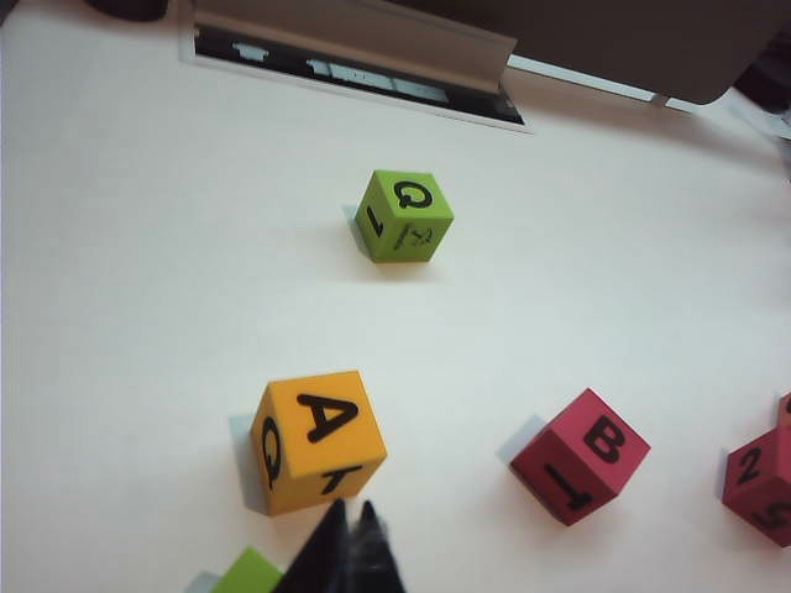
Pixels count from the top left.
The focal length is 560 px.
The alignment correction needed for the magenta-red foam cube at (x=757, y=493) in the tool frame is 0.248 meters right and 0.225 meters down.
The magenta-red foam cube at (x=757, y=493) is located 0.396 meters from the end effector's fingertips.
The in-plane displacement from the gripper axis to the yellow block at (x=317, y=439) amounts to 0.035 meters left and 0.110 meters down.
